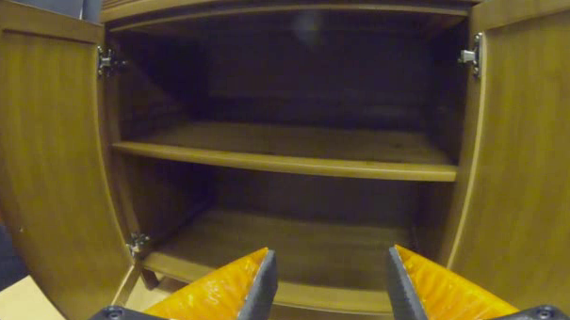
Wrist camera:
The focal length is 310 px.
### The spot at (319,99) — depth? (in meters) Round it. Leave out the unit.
0.64

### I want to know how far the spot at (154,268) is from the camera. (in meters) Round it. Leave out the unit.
0.55

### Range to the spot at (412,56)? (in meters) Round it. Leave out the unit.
0.55

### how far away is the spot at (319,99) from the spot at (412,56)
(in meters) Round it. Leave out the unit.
0.22

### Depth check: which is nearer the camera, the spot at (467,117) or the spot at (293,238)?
spot at (467,117)

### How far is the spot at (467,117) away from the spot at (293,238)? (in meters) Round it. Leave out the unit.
0.50

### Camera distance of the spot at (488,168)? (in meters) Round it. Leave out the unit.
0.26

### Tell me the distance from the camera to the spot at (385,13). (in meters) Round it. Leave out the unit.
0.32

